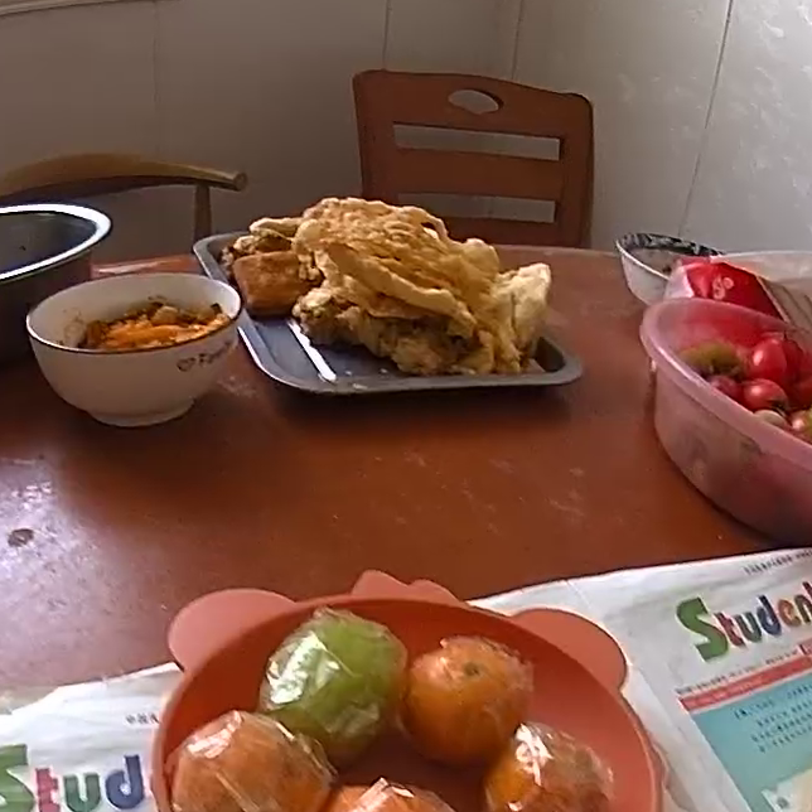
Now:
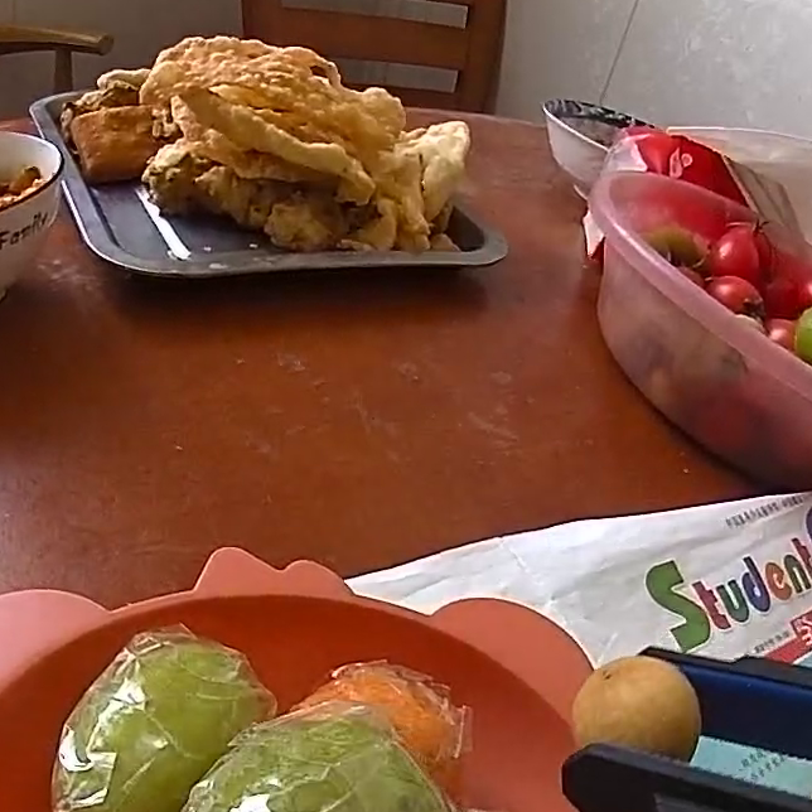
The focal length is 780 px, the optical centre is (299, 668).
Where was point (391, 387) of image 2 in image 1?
[490, 478]
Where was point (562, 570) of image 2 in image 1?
[612, 602]
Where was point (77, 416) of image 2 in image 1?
[259, 492]
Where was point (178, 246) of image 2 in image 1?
[326, 369]
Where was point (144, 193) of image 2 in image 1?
[295, 325]
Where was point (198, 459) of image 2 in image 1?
[349, 525]
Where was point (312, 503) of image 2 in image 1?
[430, 556]
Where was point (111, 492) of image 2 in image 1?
[287, 544]
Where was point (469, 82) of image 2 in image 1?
[566, 211]
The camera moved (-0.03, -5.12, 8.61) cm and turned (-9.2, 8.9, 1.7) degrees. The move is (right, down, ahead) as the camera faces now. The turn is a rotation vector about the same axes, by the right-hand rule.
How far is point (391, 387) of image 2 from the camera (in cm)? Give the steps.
Match in image 1: (490, 478)
Lens distortion: too large to triangulate
Depth by eye: about 28.1 cm
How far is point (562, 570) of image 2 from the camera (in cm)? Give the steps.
Match in image 1: (612, 602)
Lens distortion: too large to triangulate
Depth by eye: about 23.4 cm
